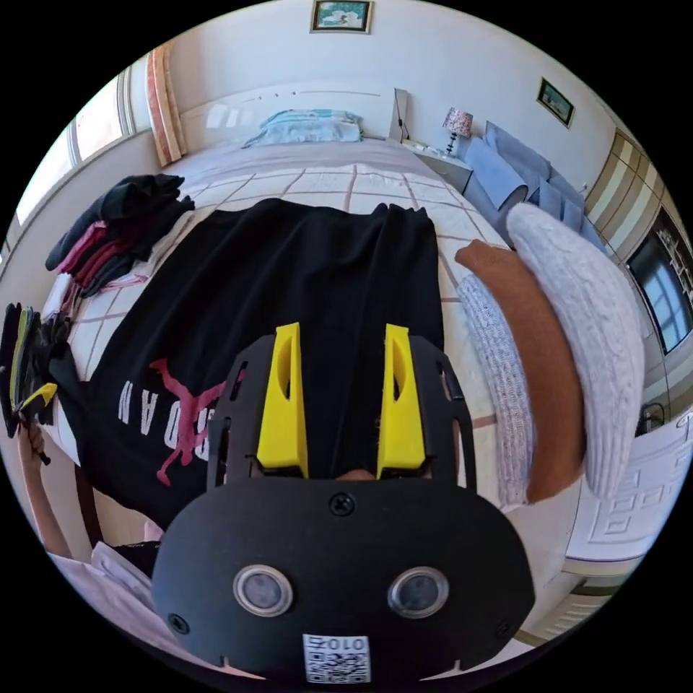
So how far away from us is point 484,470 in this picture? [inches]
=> 7.7
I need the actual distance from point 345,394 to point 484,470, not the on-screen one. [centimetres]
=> 20.7
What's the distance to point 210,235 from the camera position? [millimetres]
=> 328
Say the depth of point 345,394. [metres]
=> 0.224
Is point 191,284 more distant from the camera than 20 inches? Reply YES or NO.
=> NO
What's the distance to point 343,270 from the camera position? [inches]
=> 11.6
